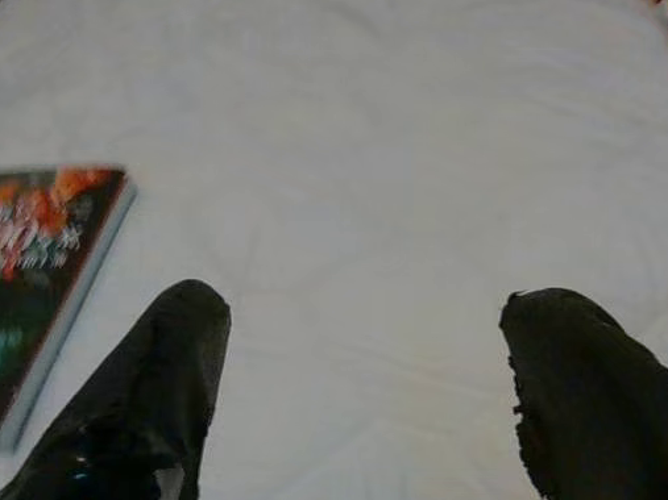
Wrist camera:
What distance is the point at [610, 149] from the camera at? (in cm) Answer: The point at [610, 149] sits 40.3 cm from the camera.
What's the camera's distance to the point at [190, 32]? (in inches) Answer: The z-distance from the camera to the point at [190, 32] is 23.0 in.
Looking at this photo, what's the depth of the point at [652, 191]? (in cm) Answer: The distance between the lens and the point at [652, 191] is 37.0 cm.
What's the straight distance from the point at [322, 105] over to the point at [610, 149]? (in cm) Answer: The vector from the point at [322, 105] to the point at [610, 149] has a length of 23.5 cm.
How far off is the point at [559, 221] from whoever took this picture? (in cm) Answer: The distance between the lens and the point at [559, 221] is 35.8 cm.
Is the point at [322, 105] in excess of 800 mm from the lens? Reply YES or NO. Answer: NO
